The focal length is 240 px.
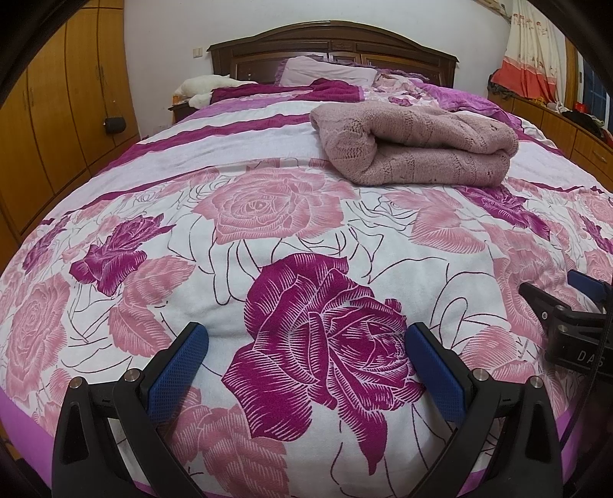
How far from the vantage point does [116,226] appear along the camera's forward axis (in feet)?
0.53

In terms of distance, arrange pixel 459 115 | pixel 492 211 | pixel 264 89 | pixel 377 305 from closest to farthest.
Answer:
pixel 377 305 → pixel 492 211 → pixel 459 115 → pixel 264 89

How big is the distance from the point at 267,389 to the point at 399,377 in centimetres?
5.4

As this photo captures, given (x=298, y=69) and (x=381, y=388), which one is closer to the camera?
(x=381, y=388)

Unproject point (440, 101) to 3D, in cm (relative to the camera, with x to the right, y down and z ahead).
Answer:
(46.8, -55.1, 59.2)

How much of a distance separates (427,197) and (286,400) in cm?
18.1

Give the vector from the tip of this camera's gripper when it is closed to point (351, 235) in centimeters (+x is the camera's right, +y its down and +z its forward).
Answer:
(2.7, -4.9, 0.7)

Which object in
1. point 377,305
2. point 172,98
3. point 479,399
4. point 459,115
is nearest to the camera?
point 479,399

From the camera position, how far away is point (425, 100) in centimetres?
63.7

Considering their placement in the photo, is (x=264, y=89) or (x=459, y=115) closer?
(x=459, y=115)

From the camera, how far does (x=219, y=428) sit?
0.07 meters

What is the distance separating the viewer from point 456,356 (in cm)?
7.0

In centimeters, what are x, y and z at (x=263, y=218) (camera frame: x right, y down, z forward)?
(-2.9, -2.7, 15.3)

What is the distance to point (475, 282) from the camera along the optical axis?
4.32 inches

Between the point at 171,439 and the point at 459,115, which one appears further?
the point at 459,115

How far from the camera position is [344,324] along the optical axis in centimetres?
10.0

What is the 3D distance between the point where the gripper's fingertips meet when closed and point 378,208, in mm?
92

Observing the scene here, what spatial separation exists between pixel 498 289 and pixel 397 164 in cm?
13.3

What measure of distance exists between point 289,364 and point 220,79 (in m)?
1.95

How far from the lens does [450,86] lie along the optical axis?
1.36 m

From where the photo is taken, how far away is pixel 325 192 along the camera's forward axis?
0.580ft

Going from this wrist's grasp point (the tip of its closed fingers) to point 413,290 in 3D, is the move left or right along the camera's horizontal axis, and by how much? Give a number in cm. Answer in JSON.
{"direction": "right", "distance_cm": 5.4}

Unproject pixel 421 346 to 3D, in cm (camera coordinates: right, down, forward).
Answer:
(4.6, 3.6, 8.3)

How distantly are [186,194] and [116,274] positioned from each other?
0.10 metres

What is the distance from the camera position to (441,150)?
0.609 ft

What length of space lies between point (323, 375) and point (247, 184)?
6.54 inches

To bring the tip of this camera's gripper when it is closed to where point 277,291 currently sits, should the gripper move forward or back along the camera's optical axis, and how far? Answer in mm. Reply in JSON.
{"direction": "back", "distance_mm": 20}
